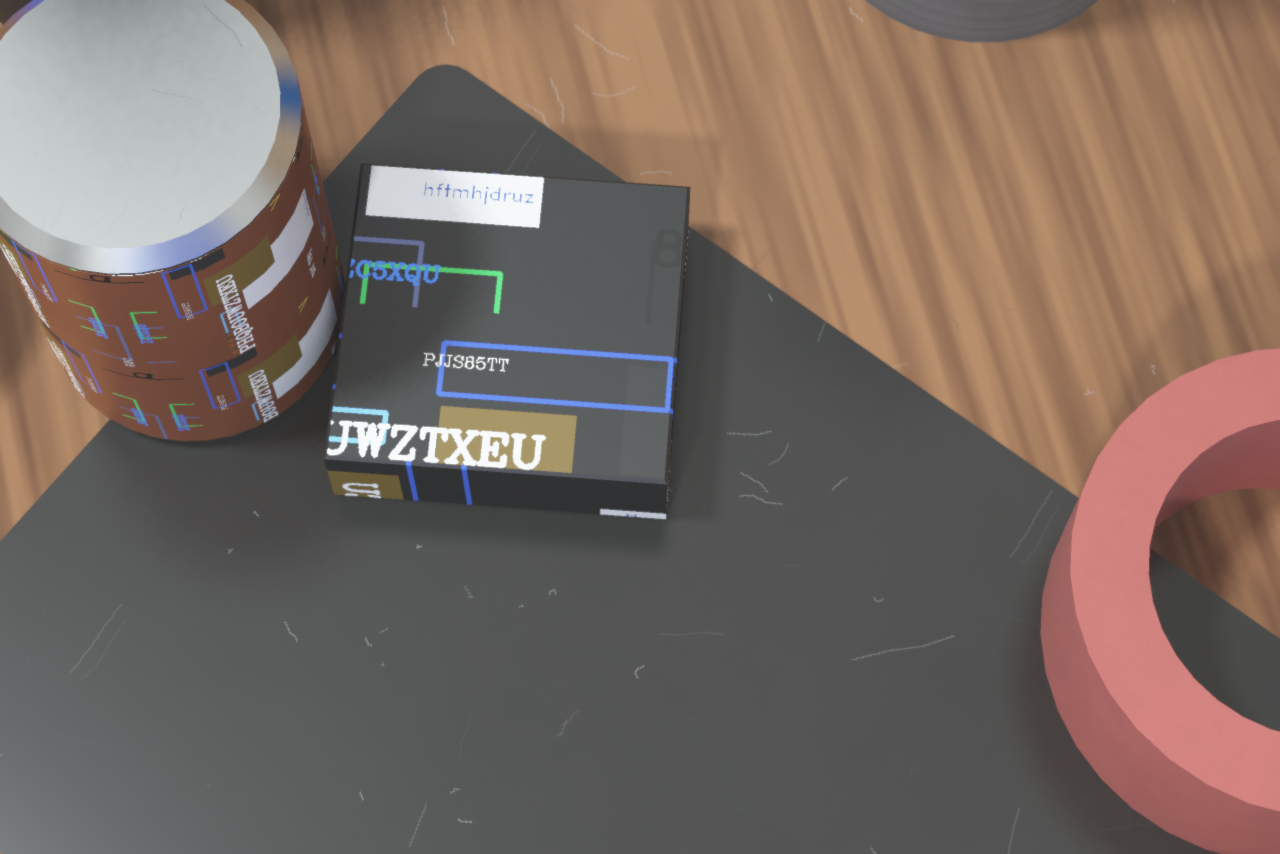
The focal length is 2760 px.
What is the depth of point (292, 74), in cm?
60.0
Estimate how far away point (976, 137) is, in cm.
71.5
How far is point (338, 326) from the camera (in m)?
0.684
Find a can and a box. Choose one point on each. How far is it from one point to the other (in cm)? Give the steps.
Can: pixel (167, 210), depth ≈ 58.5 cm
Box: pixel (509, 341), depth ≈ 66.5 cm
Gap across the image ≈ 7.3 cm
Depth gap = 66.5 - 58.5 = 8.0 cm
Distance = sqrt(gap across the image^2 + depth gap^2) = sqrt(7.3^2 + 8.0^2) = 10.8 cm
